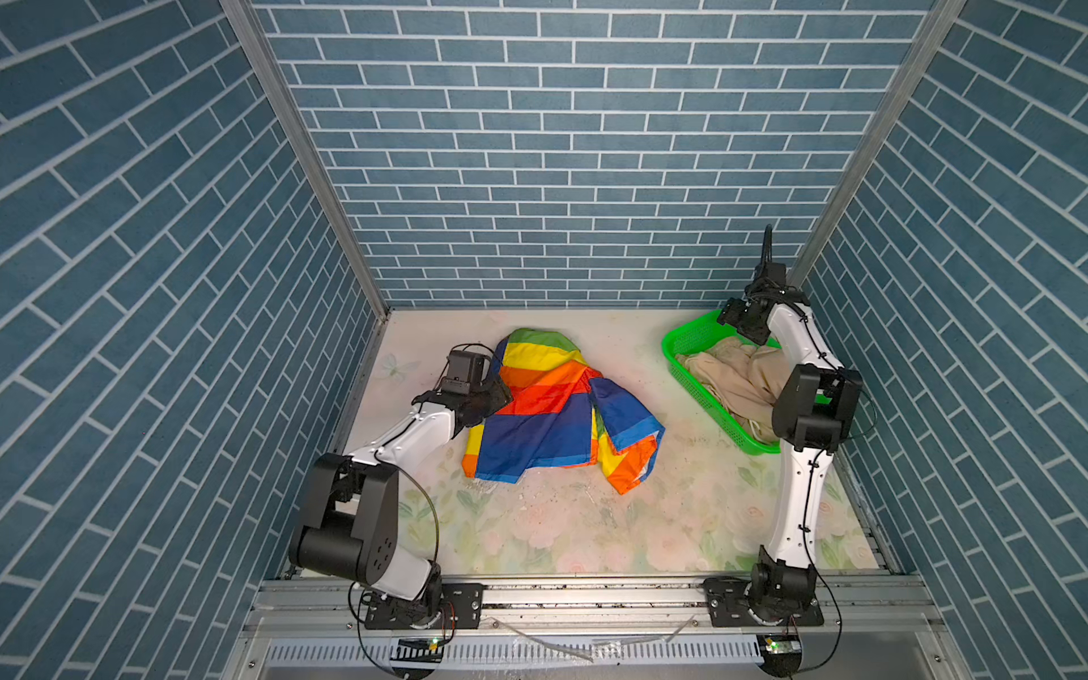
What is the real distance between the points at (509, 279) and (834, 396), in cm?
84.5
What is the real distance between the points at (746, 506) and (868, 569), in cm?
23.8
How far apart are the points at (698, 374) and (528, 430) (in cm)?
41.9
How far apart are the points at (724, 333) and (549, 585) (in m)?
0.75
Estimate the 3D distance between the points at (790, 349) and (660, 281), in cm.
55.2
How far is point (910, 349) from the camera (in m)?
0.80
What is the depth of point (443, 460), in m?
0.93
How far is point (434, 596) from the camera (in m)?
0.67
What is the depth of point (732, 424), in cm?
89.7
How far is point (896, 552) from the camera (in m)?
0.85
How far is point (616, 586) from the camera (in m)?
0.78
